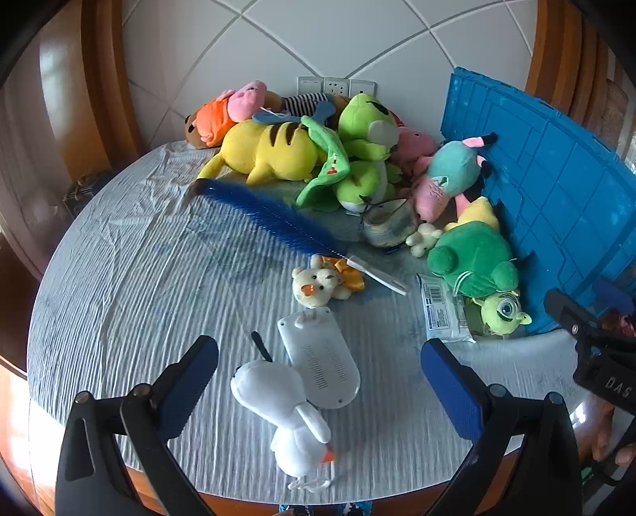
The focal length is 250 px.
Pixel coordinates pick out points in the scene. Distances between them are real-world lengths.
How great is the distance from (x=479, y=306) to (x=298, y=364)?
0.277 metres

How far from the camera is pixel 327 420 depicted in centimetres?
22.6

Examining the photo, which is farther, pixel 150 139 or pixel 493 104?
pixel 150 139

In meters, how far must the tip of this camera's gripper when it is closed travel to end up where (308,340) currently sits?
0.134

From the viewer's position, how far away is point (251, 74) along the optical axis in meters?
0.584

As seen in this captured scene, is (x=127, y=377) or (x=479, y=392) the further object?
(x=127, y=377)

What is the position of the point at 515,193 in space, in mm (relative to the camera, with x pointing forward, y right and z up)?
(266, 300, 114)

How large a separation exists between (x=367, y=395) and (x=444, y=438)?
0.114 meters

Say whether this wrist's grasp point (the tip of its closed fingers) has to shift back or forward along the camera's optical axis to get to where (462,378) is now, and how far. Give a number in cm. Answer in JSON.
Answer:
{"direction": "back", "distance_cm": 5.8}

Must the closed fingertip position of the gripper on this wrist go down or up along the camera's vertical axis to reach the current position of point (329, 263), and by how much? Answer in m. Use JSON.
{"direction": "up", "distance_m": 0.041}

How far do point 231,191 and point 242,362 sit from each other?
29.7 centimetres

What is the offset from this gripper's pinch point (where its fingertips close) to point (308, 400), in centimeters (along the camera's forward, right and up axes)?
(8.7, -0.9, -9.6)

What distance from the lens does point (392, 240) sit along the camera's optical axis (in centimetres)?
34.5

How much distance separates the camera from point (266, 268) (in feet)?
1.147

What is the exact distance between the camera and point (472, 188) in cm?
37.5

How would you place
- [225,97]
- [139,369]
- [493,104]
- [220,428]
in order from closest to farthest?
1. [220,428]
2. [139,369]
3. [493,104]
4. [225,97]

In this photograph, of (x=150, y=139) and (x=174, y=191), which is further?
(x=150, y=139)

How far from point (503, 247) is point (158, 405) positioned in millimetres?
366

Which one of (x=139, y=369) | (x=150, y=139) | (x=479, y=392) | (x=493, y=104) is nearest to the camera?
(x=479, y=392)

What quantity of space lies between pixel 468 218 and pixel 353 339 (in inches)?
10.48

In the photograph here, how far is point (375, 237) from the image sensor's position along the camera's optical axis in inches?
13.73

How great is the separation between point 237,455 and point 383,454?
15.6 cm

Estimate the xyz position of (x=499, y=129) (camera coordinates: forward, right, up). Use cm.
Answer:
(27.5, 31.0, 23.7)

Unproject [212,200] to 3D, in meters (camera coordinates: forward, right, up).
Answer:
(0.450, -0.214, 0.139)

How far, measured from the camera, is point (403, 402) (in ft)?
0.778

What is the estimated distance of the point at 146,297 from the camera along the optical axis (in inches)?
12.04

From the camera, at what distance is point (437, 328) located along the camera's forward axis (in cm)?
28.1
